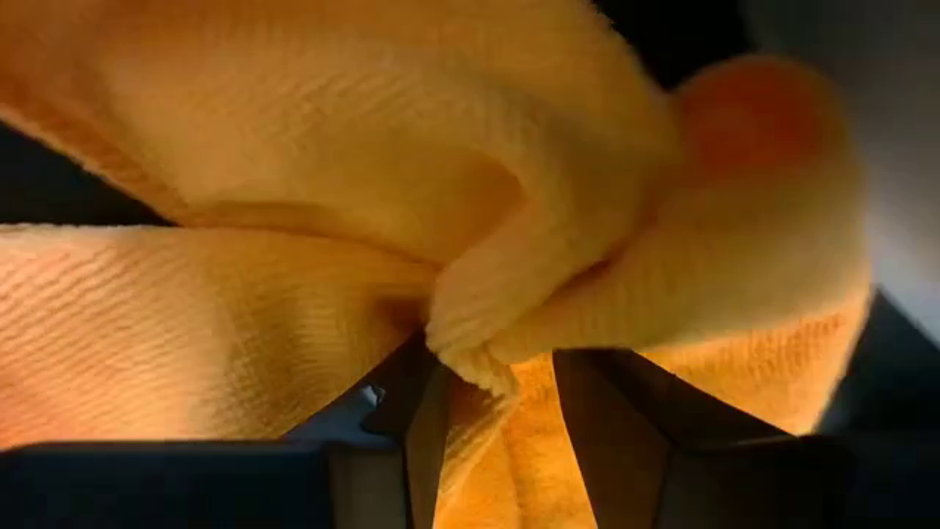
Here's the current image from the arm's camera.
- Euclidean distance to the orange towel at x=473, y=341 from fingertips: 27 mm.
